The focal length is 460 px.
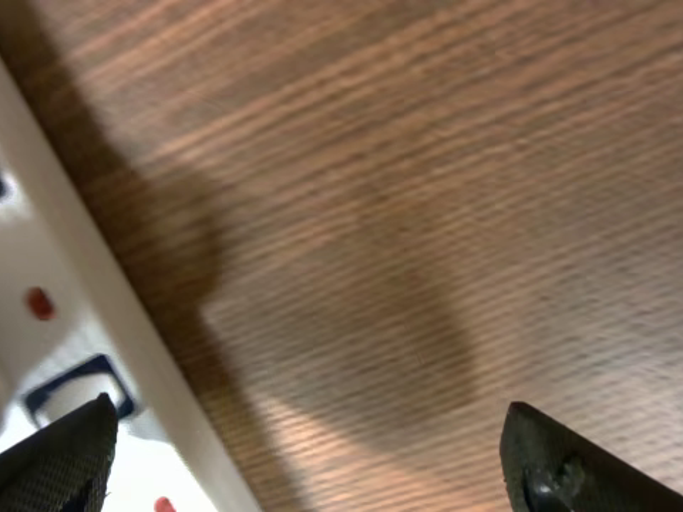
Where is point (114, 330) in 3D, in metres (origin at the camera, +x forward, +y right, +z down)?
(0.099, -0.051, 0.017)

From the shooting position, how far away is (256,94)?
0.103 m

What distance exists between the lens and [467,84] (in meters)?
0.099

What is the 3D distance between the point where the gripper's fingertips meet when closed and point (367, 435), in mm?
29

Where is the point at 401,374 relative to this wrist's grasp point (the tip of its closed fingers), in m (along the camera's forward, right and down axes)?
(0.019, 0.022, -0.006)

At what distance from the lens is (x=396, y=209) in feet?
0.348

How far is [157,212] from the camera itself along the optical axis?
4.32 inches

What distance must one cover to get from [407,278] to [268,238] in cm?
3.4

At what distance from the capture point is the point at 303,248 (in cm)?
10.9

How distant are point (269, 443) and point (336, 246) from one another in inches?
2.18

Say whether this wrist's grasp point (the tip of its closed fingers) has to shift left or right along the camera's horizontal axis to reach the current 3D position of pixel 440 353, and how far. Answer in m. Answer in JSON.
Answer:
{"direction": "right", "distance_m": 0.030}

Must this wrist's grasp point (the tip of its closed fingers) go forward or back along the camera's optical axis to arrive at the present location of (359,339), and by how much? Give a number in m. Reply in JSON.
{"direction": "forward", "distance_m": 0.018}

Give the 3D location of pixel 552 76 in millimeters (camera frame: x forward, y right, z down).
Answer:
(98, 43, -37)

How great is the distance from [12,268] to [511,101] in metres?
0.112

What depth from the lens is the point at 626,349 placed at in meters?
0.108

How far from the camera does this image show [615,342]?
0.355 ft

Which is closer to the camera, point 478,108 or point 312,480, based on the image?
point 478,108

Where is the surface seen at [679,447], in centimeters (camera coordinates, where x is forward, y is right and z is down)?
(11.2, 7.8, 4.4)

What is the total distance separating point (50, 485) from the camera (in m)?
0.069

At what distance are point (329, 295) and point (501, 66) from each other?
0.204 ft

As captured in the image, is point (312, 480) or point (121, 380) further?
point (312, 480)

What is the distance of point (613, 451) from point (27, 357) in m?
0.136

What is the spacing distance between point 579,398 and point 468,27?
87 millimetres

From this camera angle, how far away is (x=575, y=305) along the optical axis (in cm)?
10.7
